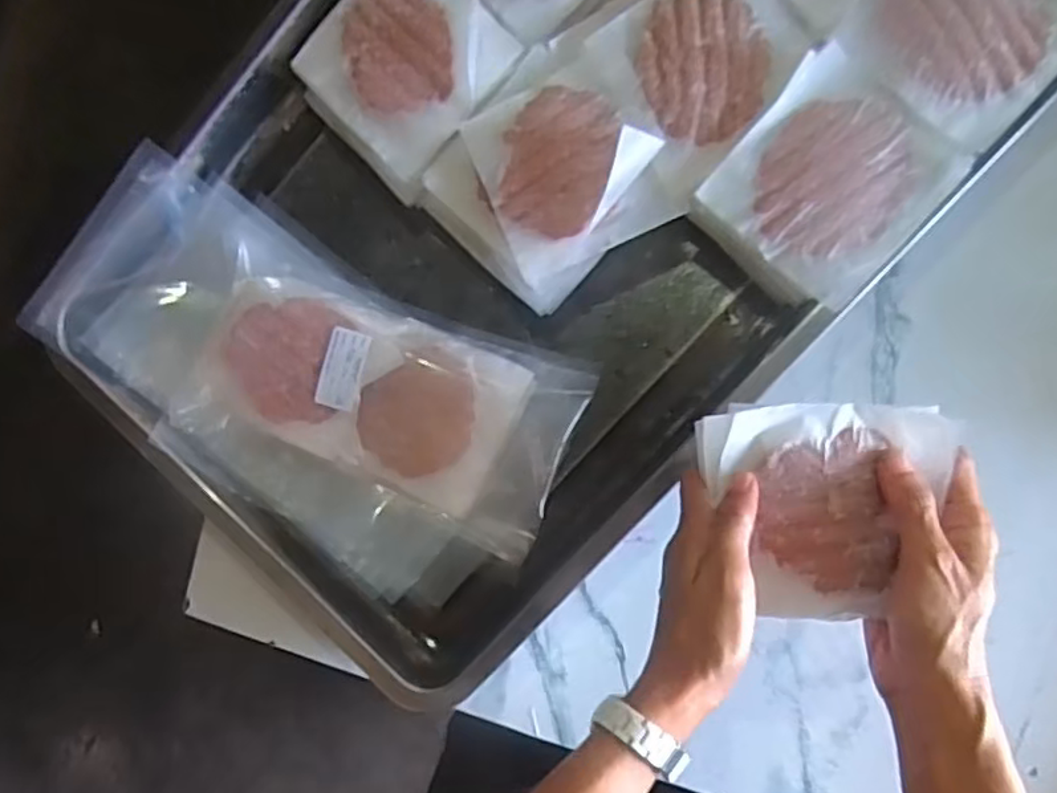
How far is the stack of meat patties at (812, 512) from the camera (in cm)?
38.4
